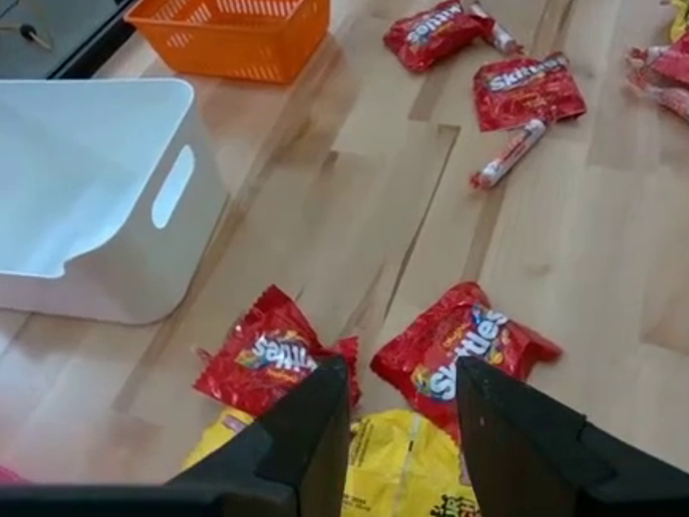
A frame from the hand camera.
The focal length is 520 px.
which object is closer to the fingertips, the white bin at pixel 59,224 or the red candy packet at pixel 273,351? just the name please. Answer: the red candy packet
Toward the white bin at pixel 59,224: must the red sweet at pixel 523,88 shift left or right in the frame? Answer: left
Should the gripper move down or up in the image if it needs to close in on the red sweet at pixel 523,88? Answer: up
